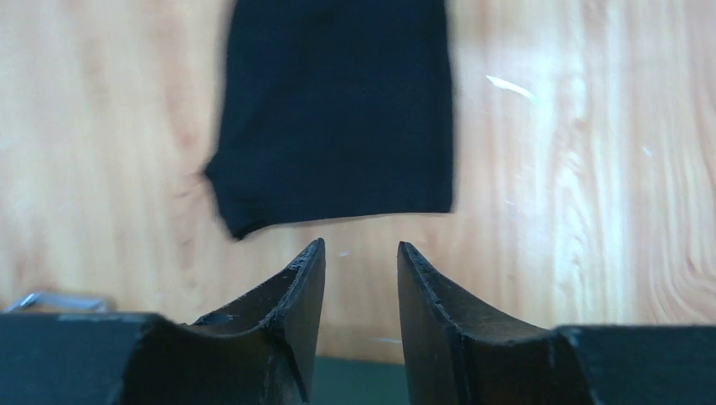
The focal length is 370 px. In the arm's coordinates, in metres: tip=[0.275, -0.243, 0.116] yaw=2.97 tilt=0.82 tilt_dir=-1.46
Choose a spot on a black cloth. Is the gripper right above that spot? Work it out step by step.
Black cloth: at (334, 151)
Where the gripper would land: (406, 214)
Error right in the image: about -0.051 m
Error up in the image: about 0.043 m
Image right, in the arm's axes = (cos(yaw), sin(yaw)) = (cos(2.97), sin(2.97)) = (-0.985, 0.171)
Image up, in the arm's axes = (-sin(yaw), cos(yaw)) = (-0.171, -0.985)
Move = error right * image right + error up * image up = -0.051 * (-0.985, 0.171) + 0.043 * (-0.171, -0.985) = (0.043, -0.051) m
Target = tip + move = (0.275, -0.243) + (0.043, -0.051) = (0.318, -0.294) m
Distance to move = sqrt(0.043^2 + (-0.051)^2) = 0.067 m
Lined up (within 0.02 m)? 0.067 >= 0.02, so no
